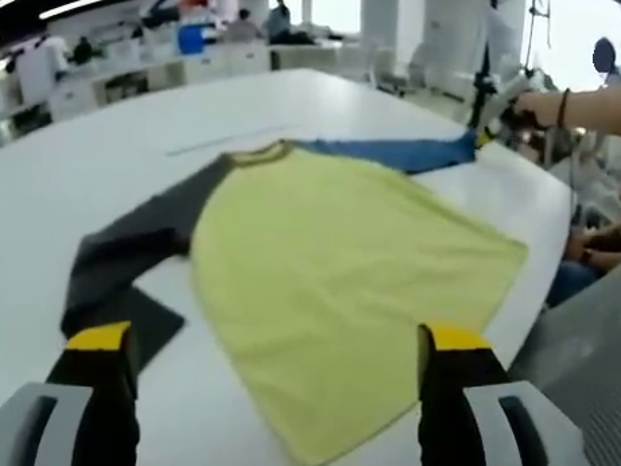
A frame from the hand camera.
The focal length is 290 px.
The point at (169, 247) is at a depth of 11 in.
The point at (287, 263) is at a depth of 11 in.
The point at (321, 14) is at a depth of 183 in.
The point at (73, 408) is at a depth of 2 in.
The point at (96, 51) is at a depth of 143 in.
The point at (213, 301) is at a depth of 10 in.
